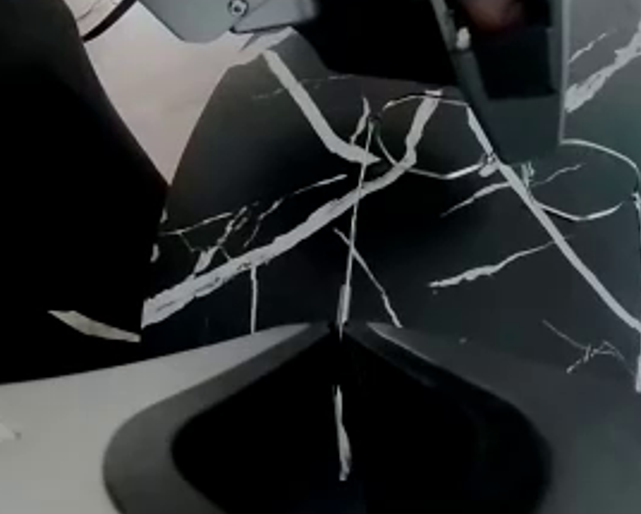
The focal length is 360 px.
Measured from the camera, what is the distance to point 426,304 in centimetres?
15.3

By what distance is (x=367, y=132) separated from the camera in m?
0.18

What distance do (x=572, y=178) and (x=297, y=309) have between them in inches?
6.29

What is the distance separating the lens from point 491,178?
169 millimetres

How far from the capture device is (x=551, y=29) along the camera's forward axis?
3.06 inches

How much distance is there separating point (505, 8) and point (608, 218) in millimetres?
142

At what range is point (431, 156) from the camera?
17.3cm

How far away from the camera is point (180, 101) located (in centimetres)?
101.4

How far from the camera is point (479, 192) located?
0.17 metres

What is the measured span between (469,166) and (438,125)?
0.096ft

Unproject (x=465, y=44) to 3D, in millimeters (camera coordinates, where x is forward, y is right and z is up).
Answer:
(87, 43, 61)

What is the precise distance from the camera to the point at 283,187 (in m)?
0.17

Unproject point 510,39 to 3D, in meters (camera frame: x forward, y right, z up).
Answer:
(0.083, 0.057, 0.061)

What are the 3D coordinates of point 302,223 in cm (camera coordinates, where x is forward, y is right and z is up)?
(16.3, -0.8, 1.5)

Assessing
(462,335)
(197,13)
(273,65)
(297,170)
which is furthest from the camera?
(273,65)

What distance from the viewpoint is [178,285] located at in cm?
15.6

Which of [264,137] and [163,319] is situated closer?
[163,319]

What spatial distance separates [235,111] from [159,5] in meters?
0.09

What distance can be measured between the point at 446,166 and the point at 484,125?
0.06m

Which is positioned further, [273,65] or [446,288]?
[273,65]

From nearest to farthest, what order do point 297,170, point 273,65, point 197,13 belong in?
point 197,13 < point 297,170 < point 273,65

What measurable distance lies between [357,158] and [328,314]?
7.6cm

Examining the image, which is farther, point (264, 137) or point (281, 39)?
point (281, 39)
